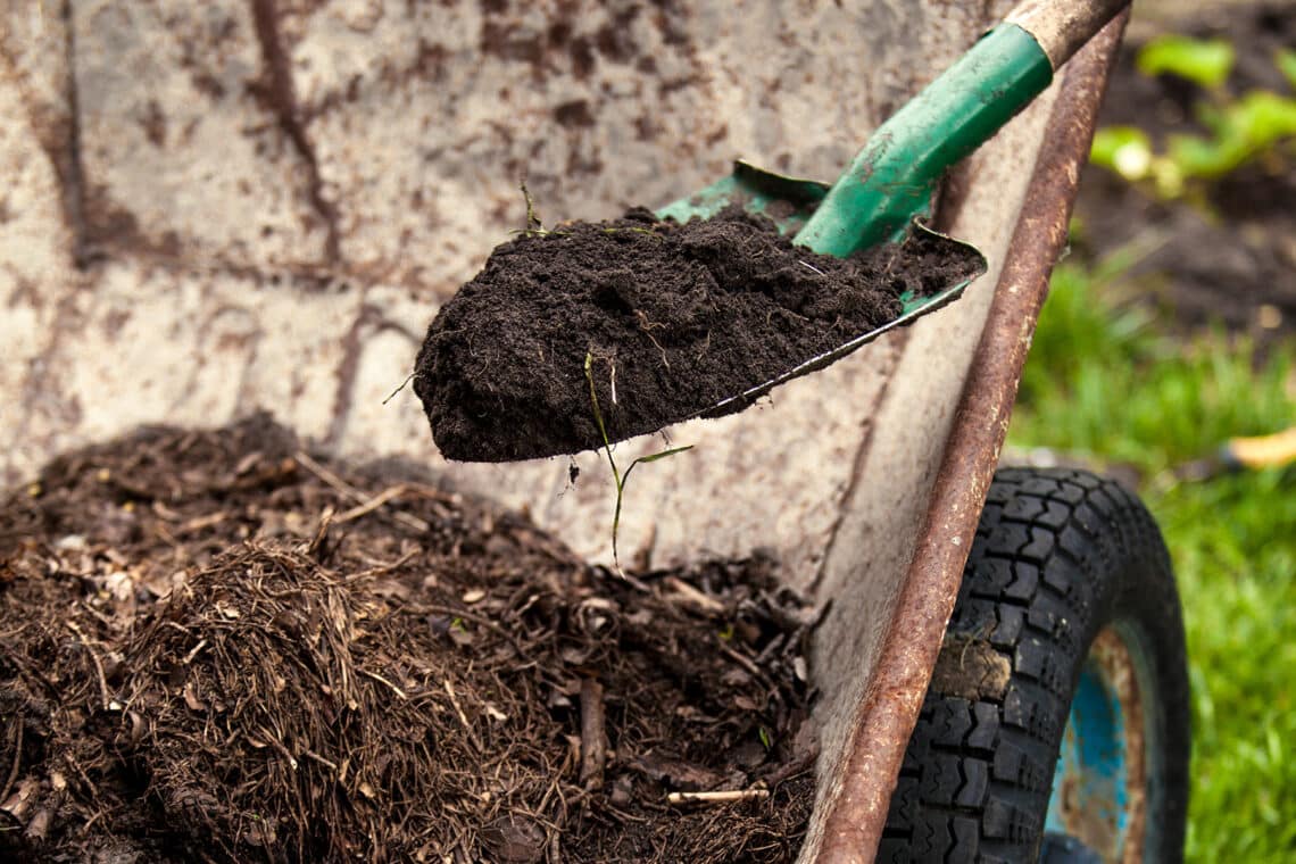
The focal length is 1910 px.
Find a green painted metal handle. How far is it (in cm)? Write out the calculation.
Pixel: (927, 142)
Edges: (813, 249), (1033, 39)
Size in the image = sqrt((1033 - 813)^2 + (249 - 39)^2) = 304 px
True size ≈ 12.8 cm
Depth = focal length * true size / size in the image = 1910 * 12.8 / 304 = 80.4 cm
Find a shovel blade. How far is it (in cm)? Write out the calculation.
Pixel: (789, 221)
Edges: (702, 189), (904, 324)
Size in the image = sqrt((904 - 702)^2 + (324 - 189)^2) = 243 px
True size ≈ 11.0 cm
Depth = focal length * true size / size in the image = 1910 * 11.0 / 243 = 86.5 cm
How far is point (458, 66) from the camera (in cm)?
103.6
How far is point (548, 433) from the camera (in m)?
0.738
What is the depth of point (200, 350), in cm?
105.6
